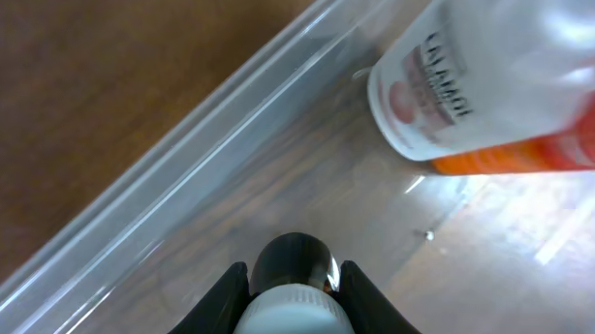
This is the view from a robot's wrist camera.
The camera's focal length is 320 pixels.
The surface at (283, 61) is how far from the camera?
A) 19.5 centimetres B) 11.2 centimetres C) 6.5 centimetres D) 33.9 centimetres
A
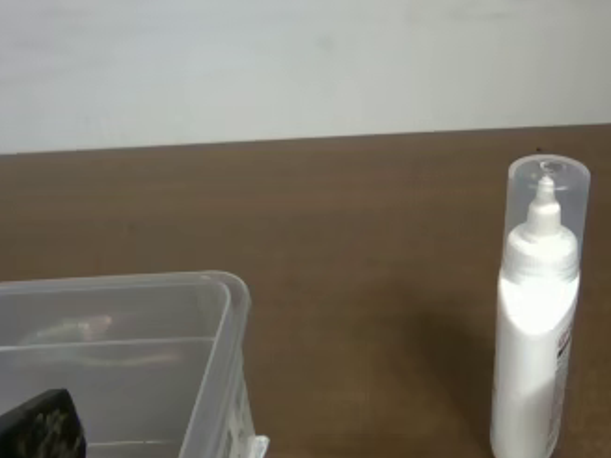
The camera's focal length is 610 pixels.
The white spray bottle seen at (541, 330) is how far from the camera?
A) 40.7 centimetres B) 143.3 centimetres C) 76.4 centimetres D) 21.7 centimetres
D
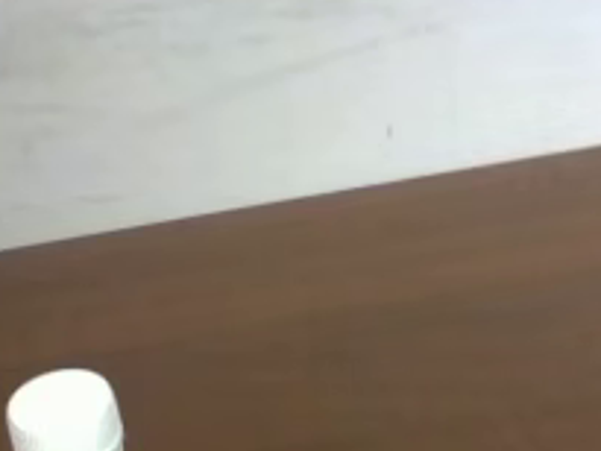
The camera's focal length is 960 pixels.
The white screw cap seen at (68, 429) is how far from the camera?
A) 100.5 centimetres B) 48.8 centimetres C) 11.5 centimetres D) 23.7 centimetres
D
